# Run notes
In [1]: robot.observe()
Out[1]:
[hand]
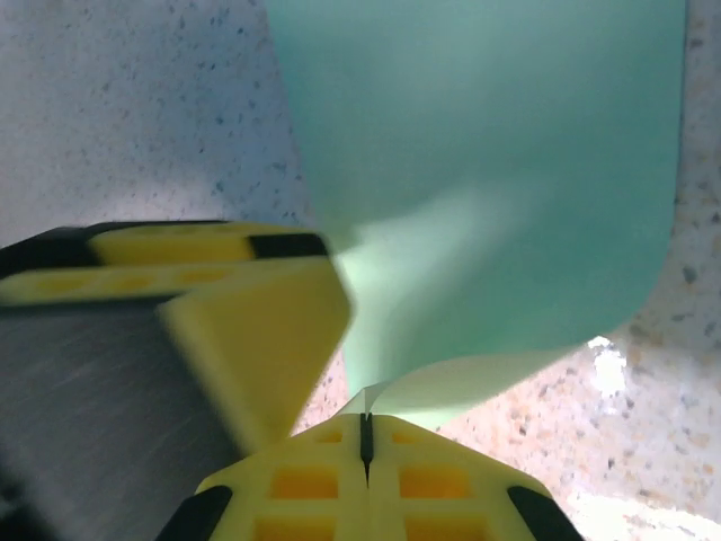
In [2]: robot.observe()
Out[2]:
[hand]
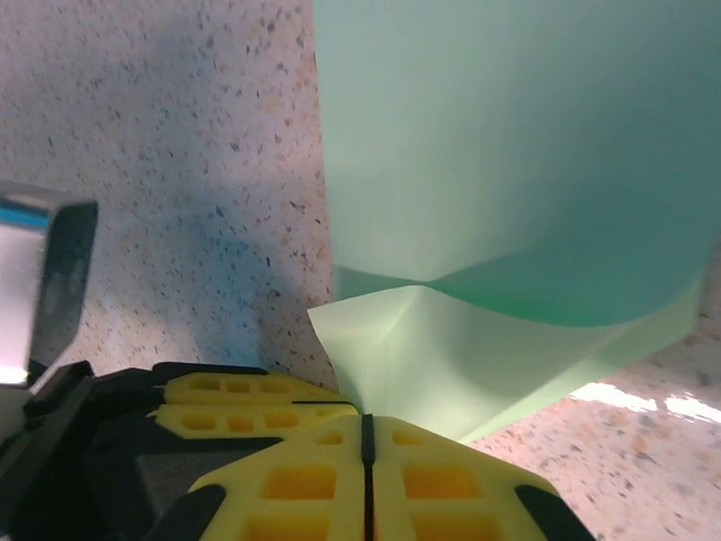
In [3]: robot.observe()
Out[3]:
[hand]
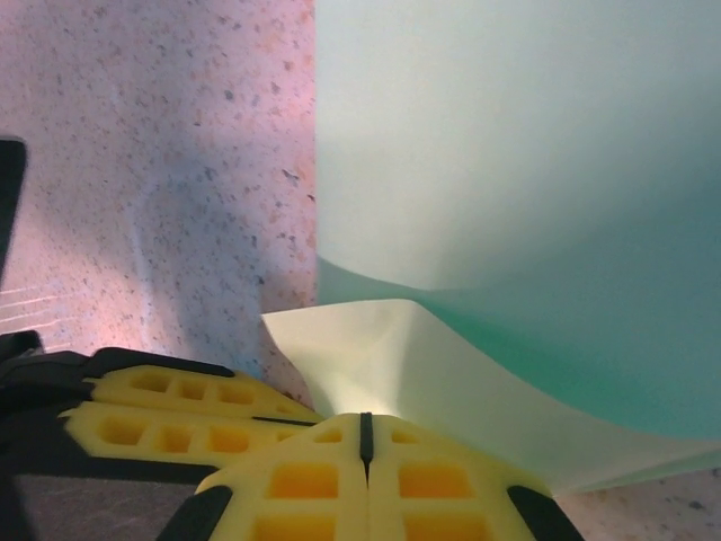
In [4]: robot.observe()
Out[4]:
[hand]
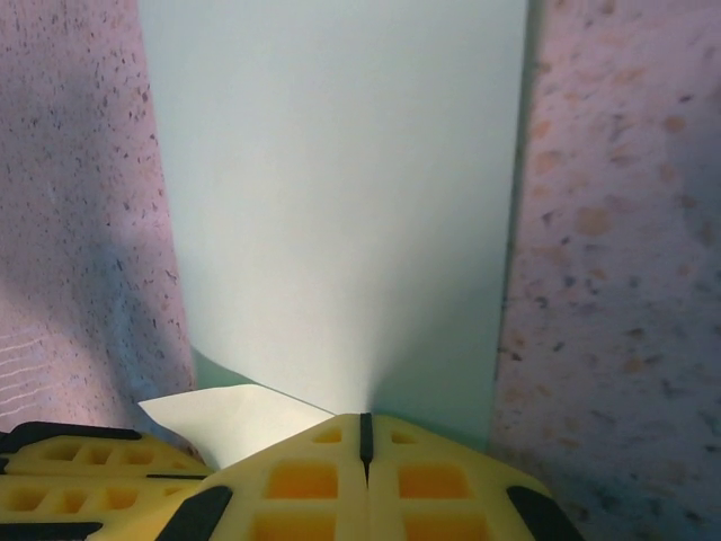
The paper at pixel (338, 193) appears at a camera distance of 9 centimetres.
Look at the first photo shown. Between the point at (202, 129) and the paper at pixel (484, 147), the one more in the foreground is the paper at pixel (484, 147).
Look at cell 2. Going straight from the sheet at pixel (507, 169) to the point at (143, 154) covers 15 centimetres.
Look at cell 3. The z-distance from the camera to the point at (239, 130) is 13 centimetres.
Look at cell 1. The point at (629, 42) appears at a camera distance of 8 centimetres.
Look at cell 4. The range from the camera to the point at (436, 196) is 7 centimetres.
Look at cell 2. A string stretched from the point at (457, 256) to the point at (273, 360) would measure 9 centimetres.
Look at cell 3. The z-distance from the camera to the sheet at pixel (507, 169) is 8 centimetres.
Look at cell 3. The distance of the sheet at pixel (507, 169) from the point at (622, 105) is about 2 centimetres.
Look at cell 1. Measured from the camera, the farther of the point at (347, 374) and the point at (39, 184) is the point at (39, 184).
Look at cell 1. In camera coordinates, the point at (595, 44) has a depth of 8 centimetres.
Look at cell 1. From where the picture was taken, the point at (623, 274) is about 9 centimetres away.
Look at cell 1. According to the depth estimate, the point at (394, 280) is 13 centimetres from the camera.
